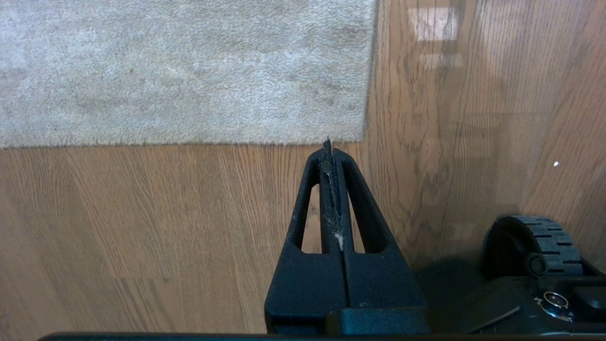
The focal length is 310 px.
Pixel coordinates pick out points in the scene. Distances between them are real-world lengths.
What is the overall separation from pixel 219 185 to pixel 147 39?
0.241 metres

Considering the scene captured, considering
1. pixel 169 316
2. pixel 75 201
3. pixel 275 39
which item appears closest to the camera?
pixel 275 39

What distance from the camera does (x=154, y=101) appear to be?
455mm

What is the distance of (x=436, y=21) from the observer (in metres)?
0.409

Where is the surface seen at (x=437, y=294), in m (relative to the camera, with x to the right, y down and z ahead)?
(0.210, 0.184, 0.474)

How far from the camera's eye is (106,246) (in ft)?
1.945

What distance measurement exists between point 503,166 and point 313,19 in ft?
1.242

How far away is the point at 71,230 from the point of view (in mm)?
582

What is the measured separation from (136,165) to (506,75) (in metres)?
0.593

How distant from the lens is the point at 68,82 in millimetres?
449

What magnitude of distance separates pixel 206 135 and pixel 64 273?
464 mm

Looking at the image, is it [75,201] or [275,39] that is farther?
[75,201]

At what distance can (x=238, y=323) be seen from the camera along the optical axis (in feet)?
2.171

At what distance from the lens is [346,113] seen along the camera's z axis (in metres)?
0.449

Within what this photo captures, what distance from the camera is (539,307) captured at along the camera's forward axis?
327 millimetres

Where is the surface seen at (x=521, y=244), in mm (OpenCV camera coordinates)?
(324, 101, 450)

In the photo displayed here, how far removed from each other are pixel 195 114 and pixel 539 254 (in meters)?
0.535

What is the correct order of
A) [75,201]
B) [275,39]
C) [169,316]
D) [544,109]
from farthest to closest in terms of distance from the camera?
[169,316]
[75,201]
[544,109]
[275,39]

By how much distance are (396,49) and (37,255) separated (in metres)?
0.777

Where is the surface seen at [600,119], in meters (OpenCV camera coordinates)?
(0.449, -0.087, 0.456)

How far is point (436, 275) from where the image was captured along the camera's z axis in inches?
21.02

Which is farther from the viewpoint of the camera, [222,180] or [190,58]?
[222,180]

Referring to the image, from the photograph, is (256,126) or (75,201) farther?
(75,201)
